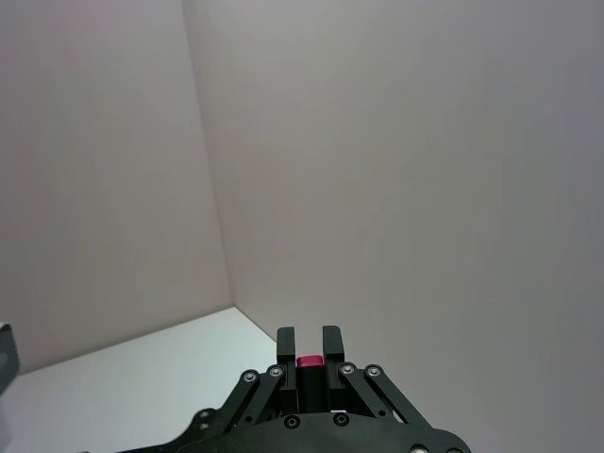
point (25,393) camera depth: 68.8 centimeters
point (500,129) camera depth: 25.9 centimeters
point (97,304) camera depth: 76.7 centimeters
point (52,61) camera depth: 65.7 centimeters
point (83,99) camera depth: 68.8 centimeters
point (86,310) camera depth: 76.0 centimeters
